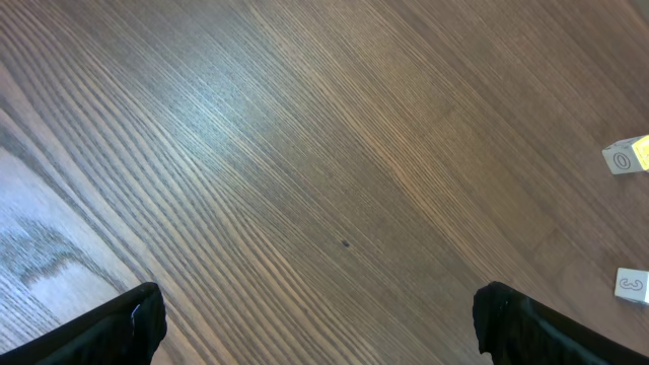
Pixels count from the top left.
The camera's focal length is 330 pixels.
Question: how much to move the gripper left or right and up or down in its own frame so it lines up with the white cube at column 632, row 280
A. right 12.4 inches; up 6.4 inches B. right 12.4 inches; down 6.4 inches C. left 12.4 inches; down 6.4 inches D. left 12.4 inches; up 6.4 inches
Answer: B

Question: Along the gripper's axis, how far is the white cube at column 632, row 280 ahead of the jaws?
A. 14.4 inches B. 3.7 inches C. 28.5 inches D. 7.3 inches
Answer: D

